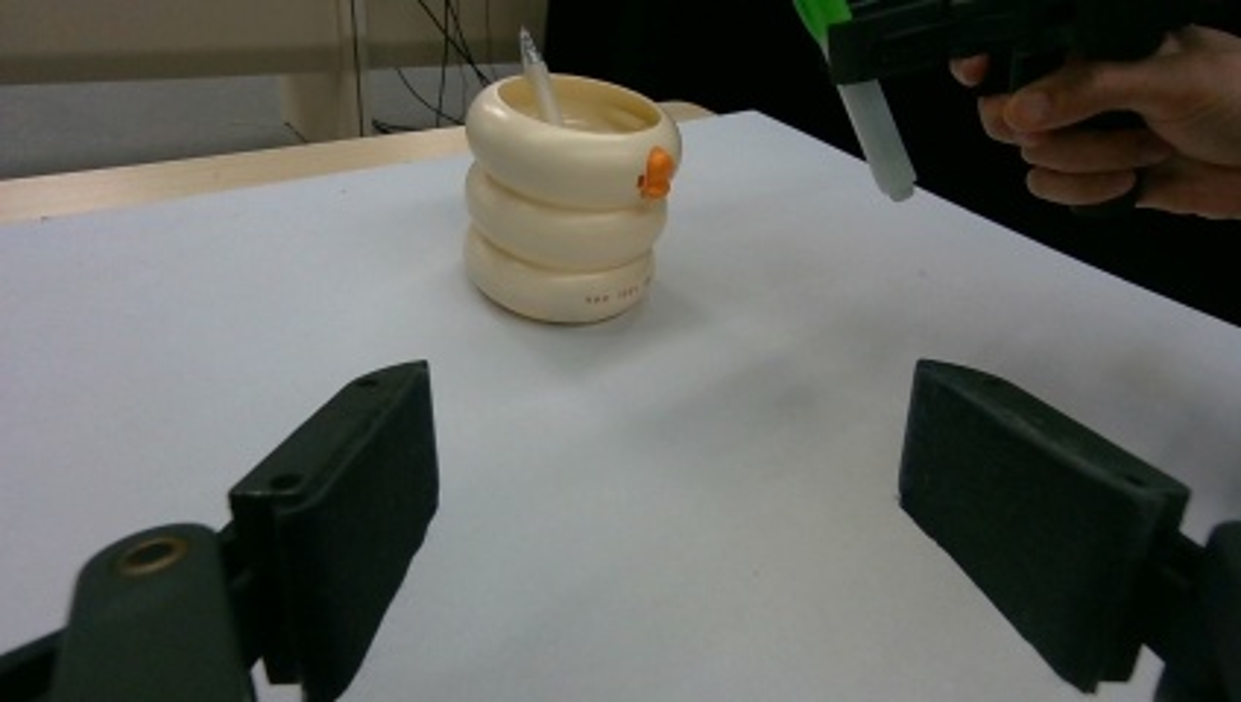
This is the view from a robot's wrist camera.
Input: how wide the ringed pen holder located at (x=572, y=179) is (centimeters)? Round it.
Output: Close to 9 centimeters.
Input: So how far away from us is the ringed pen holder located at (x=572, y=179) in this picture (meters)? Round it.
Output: Close to 0.27 meters.
